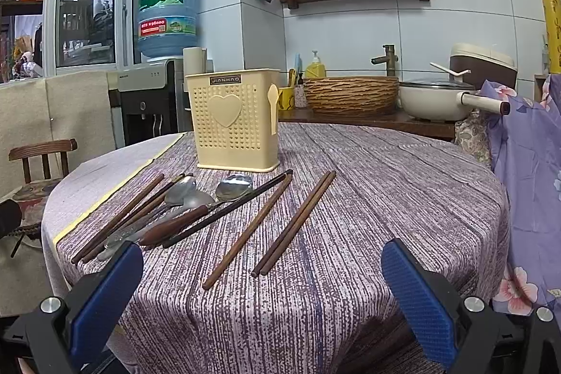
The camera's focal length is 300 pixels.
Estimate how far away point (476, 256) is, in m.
0.203
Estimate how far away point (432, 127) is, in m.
0.825
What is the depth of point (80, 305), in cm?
6.7
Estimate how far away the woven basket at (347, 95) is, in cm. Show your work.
Real size ≈ 12.8 cm
Edges: (351, 76), (351, 113)
Size in the image = 113 - 76 = 37 px
Depth = focal length * real size / size in the image = 300 * 12.8 / 37 = 103.8 cm
